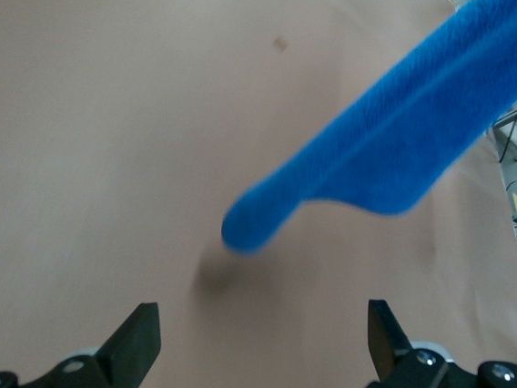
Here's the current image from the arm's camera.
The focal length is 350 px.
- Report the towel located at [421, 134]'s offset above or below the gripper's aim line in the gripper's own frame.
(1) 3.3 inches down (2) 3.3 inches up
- 2
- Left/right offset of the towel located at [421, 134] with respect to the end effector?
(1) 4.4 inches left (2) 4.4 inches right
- 2
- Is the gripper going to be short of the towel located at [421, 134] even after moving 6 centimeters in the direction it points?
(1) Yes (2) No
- 1
